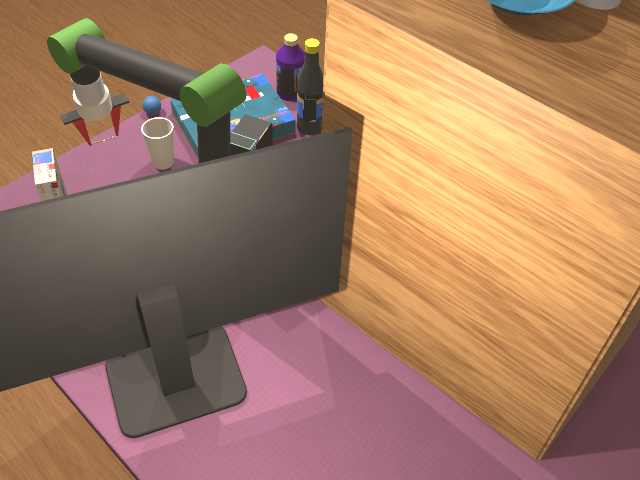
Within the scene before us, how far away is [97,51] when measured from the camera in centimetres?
126.6

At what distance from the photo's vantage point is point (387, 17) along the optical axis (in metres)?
0.929

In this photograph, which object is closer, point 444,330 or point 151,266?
point 151,266

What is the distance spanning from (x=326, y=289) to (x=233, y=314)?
0.538ft

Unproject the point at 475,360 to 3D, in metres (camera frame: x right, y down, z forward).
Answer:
(0.248, 0.192, 1.219)

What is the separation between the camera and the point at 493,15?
0.939 m

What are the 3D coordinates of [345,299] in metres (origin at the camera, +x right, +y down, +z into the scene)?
(0.046, 0.108, 1.391)

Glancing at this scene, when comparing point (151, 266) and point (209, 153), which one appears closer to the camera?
point (151, 266)

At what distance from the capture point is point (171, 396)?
51.62 inches

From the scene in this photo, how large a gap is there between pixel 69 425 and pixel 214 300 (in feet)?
4.257

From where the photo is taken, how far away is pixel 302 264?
1219 millimetres

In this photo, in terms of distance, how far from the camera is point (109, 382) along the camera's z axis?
1.326 metres

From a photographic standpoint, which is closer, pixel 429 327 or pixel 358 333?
pixel 429 327

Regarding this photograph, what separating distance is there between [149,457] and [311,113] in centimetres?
82.5

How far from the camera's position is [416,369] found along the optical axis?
1.364 meters

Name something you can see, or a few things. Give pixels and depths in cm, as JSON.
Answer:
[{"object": "bottle", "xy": [289, 67], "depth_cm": 175.1}, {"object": "cup", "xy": [159, 141], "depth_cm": 159.4}]

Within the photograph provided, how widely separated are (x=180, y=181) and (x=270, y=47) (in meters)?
2.612

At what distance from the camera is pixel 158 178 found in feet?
3.168
